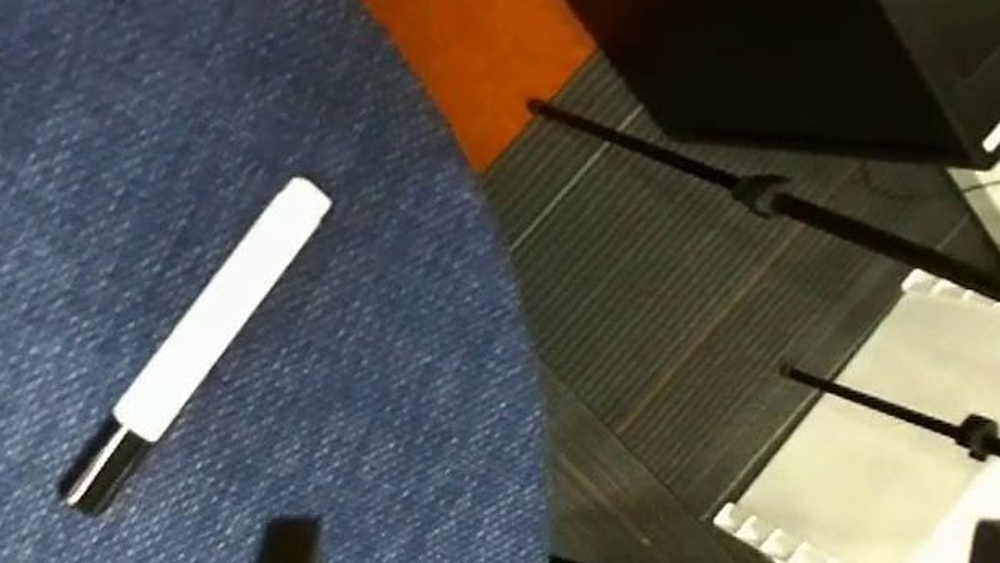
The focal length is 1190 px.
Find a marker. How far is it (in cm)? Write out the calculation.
Location: (180, 364)
Edge pixels: (73, 507), (315, 184)
Size in the image = √((315 - 73)² + (507 - 184)²) = 404 px
Physical size ≈ 14.0 cm
Depth = focal length · physical size / size in the image = 1190 · 14.0 / 404 = 41.2 cm
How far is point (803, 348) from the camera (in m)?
1.35
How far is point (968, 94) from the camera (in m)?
0.81
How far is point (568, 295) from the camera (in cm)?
123.2
